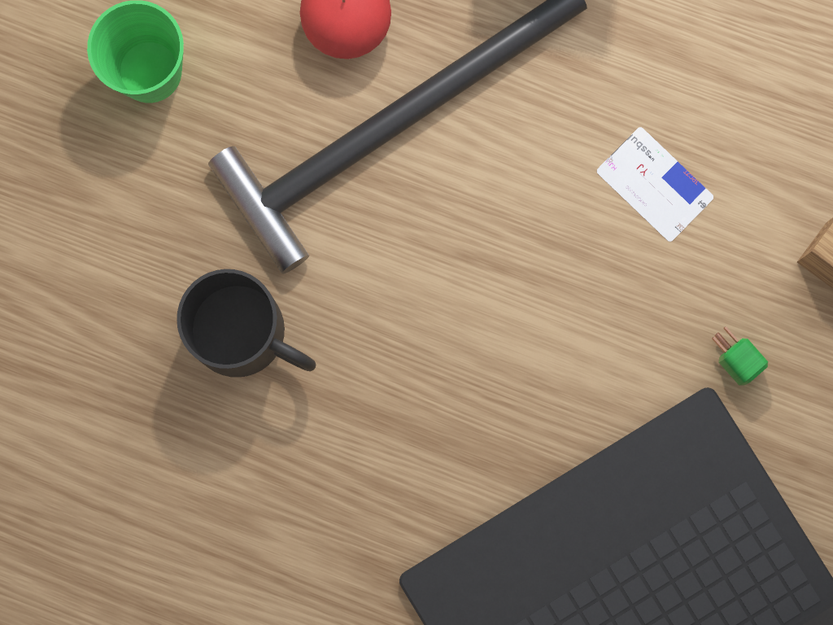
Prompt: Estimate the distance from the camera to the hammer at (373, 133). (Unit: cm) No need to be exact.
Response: 151 centimeters

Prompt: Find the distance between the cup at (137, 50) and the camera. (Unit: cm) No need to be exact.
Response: 154 centimeters

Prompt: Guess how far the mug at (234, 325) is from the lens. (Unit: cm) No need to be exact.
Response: 151 centimeters

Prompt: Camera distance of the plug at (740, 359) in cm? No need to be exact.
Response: 148 centimeters

